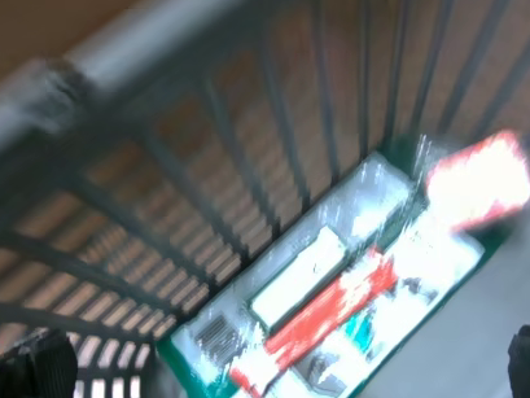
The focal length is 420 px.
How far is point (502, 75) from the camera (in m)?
0.299
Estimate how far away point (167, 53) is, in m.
0.179
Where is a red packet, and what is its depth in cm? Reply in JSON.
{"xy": [482, 183], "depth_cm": 33.3}
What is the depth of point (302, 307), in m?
0.334
